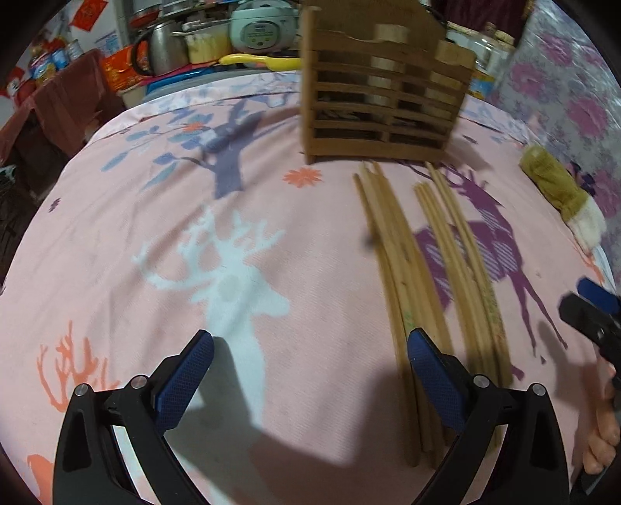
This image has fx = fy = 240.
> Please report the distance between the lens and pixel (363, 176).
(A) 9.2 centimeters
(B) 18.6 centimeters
(B)
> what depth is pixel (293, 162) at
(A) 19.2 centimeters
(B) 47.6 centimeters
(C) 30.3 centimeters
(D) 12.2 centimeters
(A)
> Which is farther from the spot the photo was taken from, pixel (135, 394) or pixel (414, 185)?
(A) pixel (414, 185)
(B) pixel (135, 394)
(A)
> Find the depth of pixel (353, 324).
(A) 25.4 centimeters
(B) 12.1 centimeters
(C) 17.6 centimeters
(B)
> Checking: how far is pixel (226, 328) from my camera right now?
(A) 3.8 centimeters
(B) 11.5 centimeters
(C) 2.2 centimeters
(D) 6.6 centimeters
(B)
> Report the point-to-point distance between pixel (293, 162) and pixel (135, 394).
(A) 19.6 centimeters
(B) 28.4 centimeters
(A)
